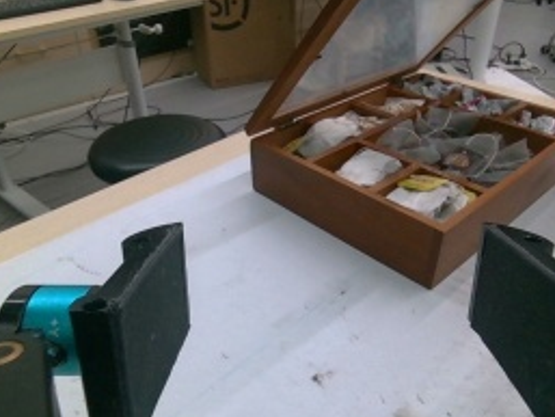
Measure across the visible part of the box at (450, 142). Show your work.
Actual span ≈ 23.4 cm
Endpoints: (301, 43), (534, 199)
Span in pixels = sqrt((534 - 301)^2 + (199 - 43)^2) = 280 px
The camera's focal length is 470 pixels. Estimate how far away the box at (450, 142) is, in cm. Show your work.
Distance from the camera = focal length * actual span / span in pixels = 470 * 23.4 / 280 = 39.3 cm
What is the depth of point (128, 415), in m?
0.078
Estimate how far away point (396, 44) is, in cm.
45.2
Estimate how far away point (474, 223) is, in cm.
32.8
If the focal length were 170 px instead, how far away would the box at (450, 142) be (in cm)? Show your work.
Distance from the camera = focal length * actual span / span in pixels = 170 * 23.4 / 280 = 14.2 cm
